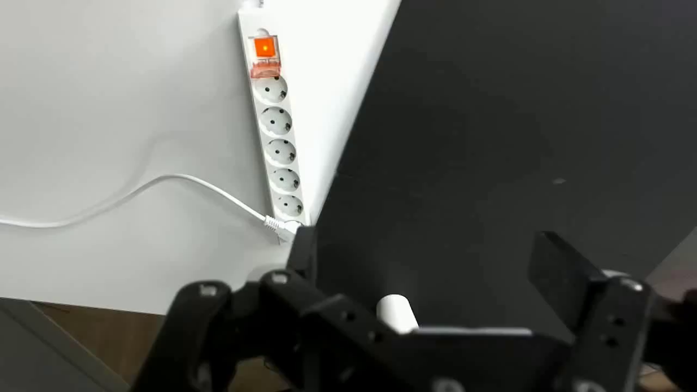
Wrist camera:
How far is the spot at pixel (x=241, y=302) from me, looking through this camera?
4.6 in
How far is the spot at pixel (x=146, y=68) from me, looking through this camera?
19.4 in
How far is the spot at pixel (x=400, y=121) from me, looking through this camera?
21.6 in
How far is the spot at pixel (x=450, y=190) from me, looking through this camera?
24.3 in
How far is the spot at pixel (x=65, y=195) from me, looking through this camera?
22.8 in
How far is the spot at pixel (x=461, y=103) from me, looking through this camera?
21.3 in
